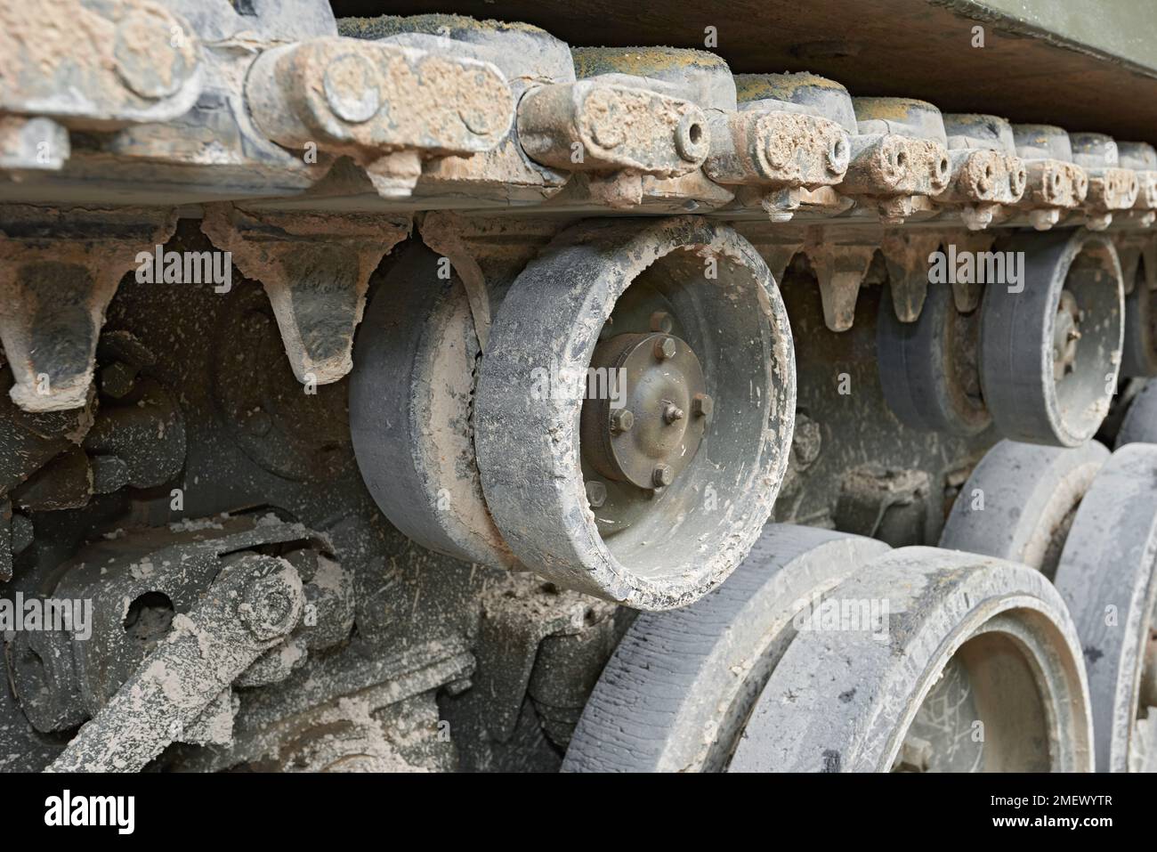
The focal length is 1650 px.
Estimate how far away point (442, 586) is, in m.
1.71
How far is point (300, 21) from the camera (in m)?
1.08
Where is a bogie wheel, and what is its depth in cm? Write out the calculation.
Location: (637, 409)
Edges: (610, 596), (666, 222)
Size in the image = √((666 − 610)² + (596 − 222)²) = 378 px
Real size ≈ 33.7 cm
Distance = focal length × real size ÷ size in the image = 1650 × 33.7 ÷ 378 = 147.1 cm
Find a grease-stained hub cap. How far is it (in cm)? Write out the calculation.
Location: (644, 409)
Edges: (633, 484), (656, 332)
Size in the image = √((656 − 633)² + (484 − 332)²) = 154 px
Real size ≈ 13.7 cm
Distance = focal length × real size ÷ size in the image = 1650 × 13.7 ÷ 154 = 146.8 cm
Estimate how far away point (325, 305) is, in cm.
131.1
